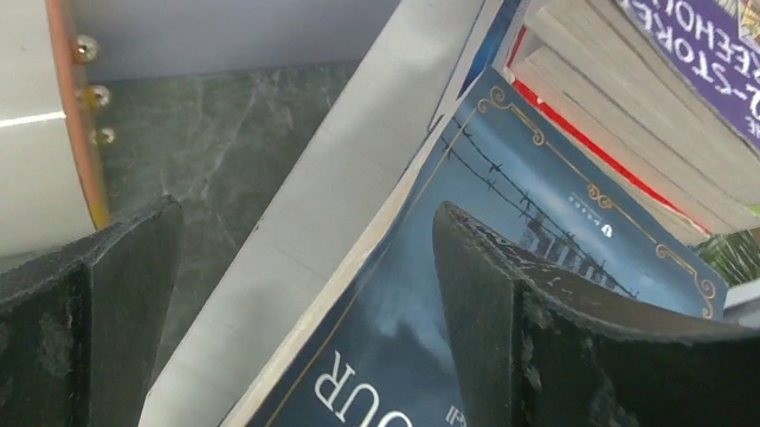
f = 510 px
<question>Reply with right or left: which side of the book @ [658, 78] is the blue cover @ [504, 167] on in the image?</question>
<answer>left</answer>
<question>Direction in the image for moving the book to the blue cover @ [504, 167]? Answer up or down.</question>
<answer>down</answer>
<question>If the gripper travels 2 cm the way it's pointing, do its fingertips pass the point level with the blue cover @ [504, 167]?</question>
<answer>no</answer>
